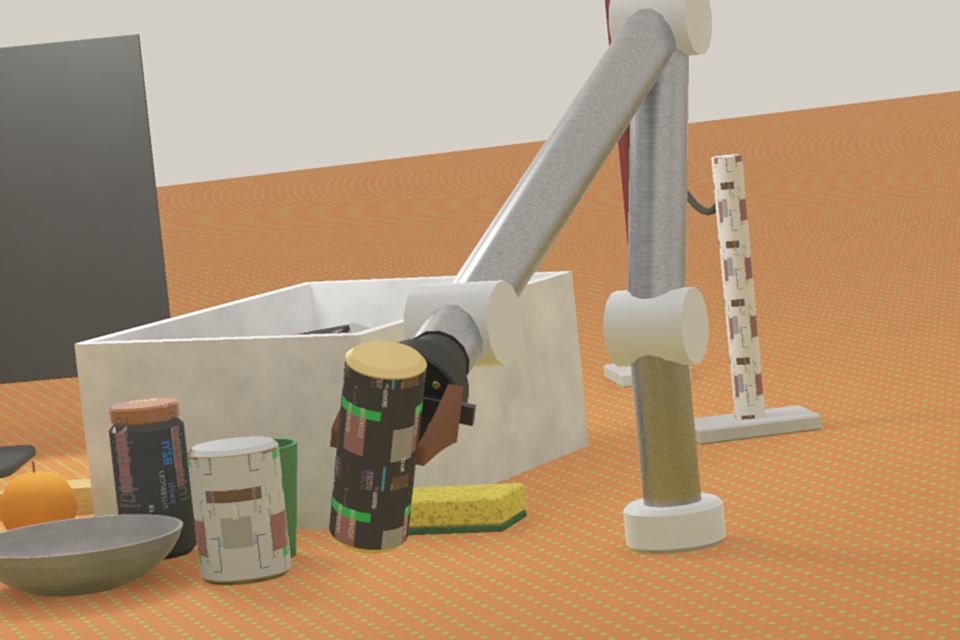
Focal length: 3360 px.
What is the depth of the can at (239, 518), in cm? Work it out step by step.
True size ≈ 11.9 cm
Opposite edges: (231, 438), (247, 583)
Apparent size = √((247 − 231)² + (583 − 438)²) = 146 px
Distance = focal length × true size ÷ apparent size = 3360 × 11.9 ÷ 146 = 273.9 cm
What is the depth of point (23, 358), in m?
3.468
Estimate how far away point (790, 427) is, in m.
3.191
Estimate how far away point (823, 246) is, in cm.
486.3
